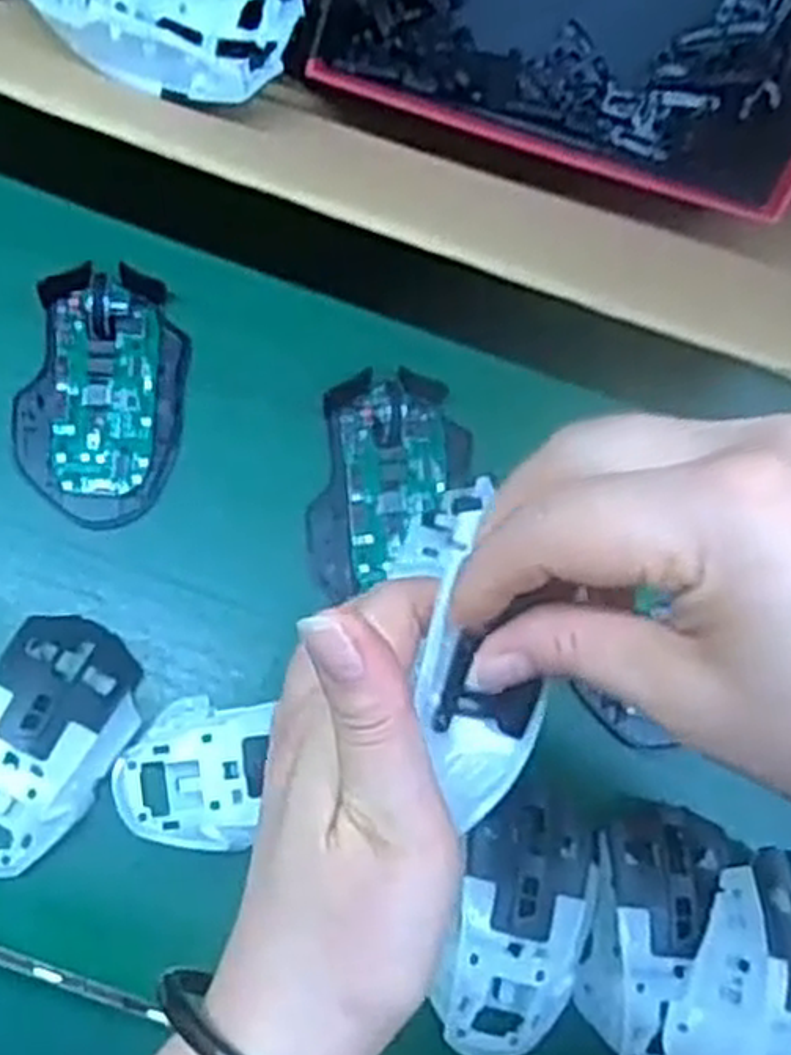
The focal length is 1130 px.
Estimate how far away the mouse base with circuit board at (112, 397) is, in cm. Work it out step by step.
Edge pixels: (129, 265), (75, 522)
Real size: about 11.9 cm
Size in pixels = sqrt((129 - 75)^2 + (522 - 265)^2) = 263 px
Distance = focal length * real size / size in pixels = 1130 * 11.9 / 263 = 51.1 cm
